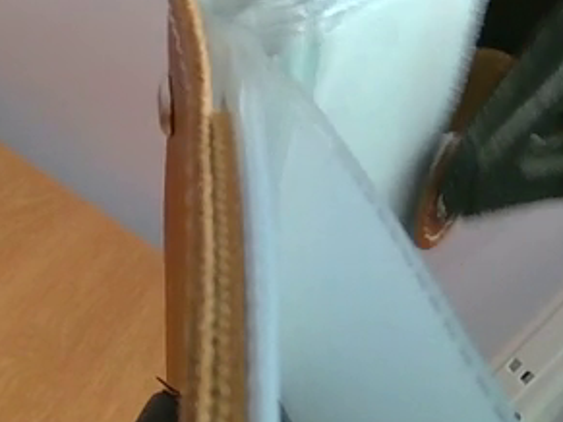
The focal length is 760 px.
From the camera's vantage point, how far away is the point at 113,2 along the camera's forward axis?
79.4 cm

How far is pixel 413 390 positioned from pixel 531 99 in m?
0.06

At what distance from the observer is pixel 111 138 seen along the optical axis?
2.755 feet

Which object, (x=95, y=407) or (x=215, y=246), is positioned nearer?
(x=215, y=246)

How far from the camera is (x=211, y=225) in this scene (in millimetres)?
86

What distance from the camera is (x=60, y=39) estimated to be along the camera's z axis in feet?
2.67

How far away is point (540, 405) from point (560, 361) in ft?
0.11

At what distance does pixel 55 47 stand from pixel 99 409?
0.42m

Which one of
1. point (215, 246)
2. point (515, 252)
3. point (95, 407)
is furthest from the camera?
point (515, 252)

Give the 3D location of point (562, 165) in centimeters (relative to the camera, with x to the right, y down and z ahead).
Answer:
(5.3, -0.9, 15.0)

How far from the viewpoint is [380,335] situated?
100 mm

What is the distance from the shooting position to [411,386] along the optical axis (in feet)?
0.33

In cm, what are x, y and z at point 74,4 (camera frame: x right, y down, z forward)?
(-22.6, -22.5, 79.9)

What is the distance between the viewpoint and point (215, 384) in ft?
0.24

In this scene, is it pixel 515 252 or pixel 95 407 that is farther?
pixel 515 252

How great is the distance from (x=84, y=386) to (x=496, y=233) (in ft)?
1.52

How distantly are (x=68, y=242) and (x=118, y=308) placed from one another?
0.300ft

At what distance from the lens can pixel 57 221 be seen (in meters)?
0.75

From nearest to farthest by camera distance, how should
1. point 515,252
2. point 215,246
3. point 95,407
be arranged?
point 215,246 → point 95,407 → point 515,252

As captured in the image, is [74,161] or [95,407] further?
[74,161]

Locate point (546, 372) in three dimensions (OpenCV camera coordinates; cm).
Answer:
(18.6, 11.3, 56.2)

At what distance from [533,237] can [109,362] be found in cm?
46.1

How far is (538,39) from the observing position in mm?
139
